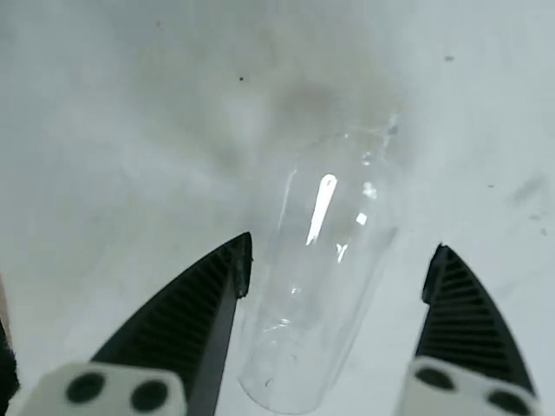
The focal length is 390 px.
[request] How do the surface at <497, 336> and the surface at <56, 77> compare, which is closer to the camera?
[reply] the surface at <497, 336>
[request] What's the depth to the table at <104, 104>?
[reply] 5.9 inches
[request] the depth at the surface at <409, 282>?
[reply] 6.7 inches
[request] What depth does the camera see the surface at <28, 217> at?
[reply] 6.7 inches
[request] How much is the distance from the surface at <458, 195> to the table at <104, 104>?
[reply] 5.5 inches
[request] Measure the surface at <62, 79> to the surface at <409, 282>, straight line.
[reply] 6.3 inches
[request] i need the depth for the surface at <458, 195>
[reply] 6.0 inches
